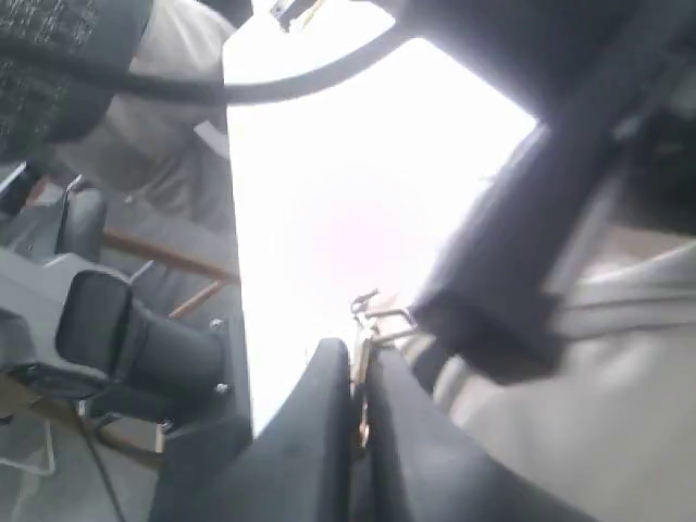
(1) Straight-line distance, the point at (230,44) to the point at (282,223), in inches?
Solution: Just about 19.7in.
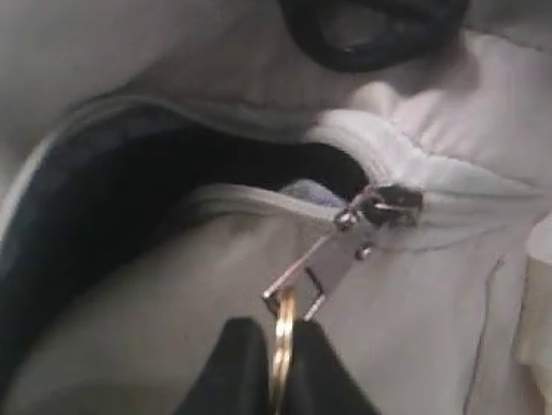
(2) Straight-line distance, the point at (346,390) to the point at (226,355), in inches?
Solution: Just about 0.7in.
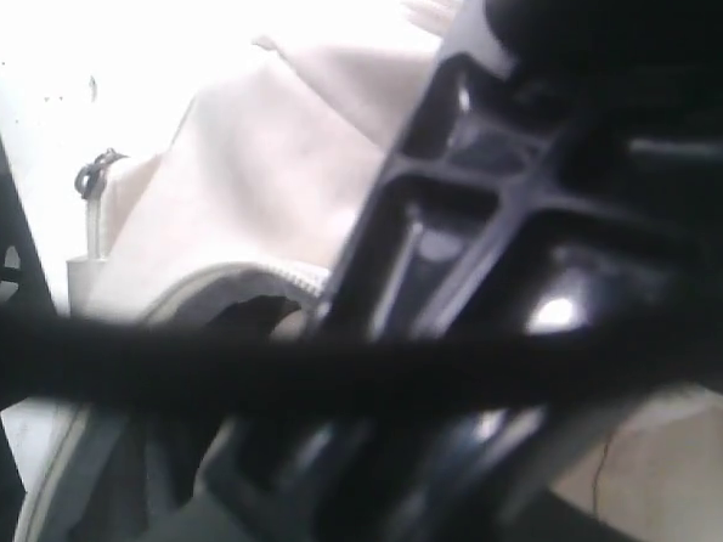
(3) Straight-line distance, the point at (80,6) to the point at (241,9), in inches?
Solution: Just about 4.4in.
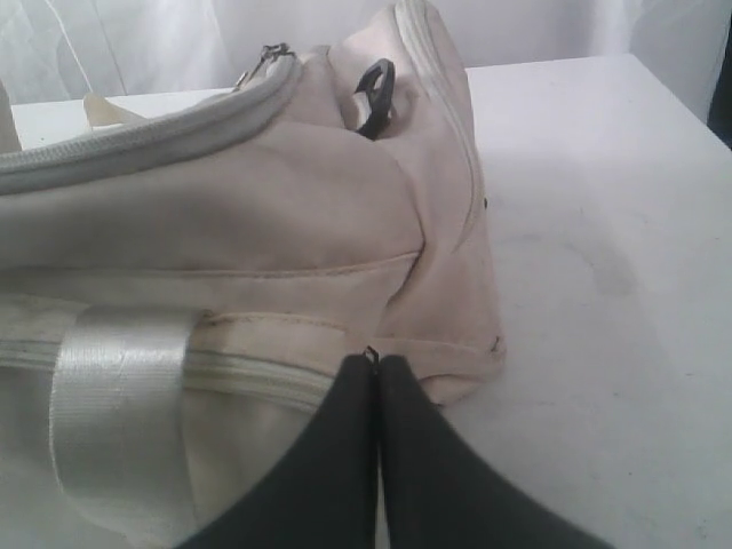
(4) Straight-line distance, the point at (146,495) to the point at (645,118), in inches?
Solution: Just about 21.4in.
